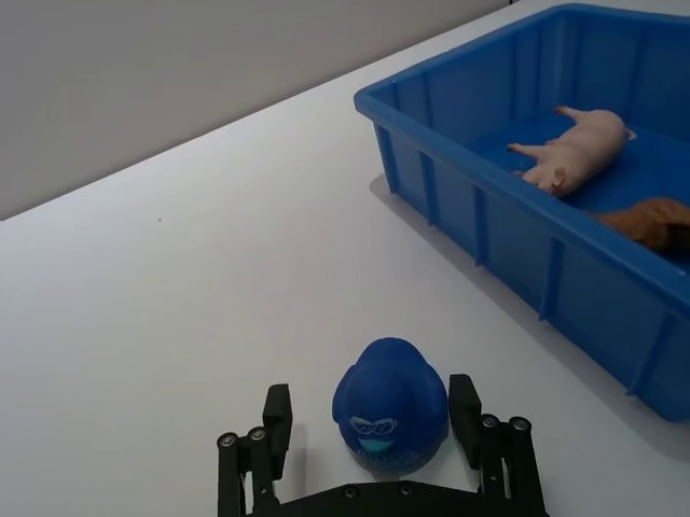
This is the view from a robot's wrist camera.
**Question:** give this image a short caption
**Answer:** Gripper around blue toy beside blue bin

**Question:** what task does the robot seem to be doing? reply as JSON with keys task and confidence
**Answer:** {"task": "picking up an object from the table, probably to place it in the bin", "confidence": "medium"}

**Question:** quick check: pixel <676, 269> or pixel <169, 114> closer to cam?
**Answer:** pixel <676, 269>

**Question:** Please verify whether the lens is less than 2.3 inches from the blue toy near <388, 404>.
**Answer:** No

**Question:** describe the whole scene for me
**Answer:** A black two-finger gripper is positioned around a rounded dark blue toy on a white table. To the right is a blue plastic bin holding a pink pig figure and a brown object that is only partly visible. A plain grey wall is in the background.

